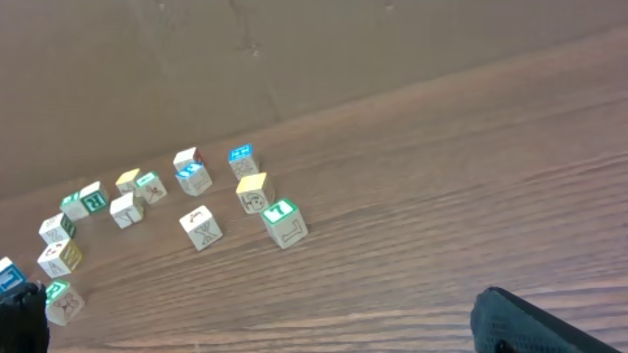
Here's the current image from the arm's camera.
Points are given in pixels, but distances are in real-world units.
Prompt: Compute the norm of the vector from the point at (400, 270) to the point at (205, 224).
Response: 20.1 cm

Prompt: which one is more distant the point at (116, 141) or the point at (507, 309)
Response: the point at (116, 141)

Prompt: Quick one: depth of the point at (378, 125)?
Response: 53.5 cm

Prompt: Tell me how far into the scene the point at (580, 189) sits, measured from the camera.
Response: 34.5 cm

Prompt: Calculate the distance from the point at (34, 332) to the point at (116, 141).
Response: 68.6 cm

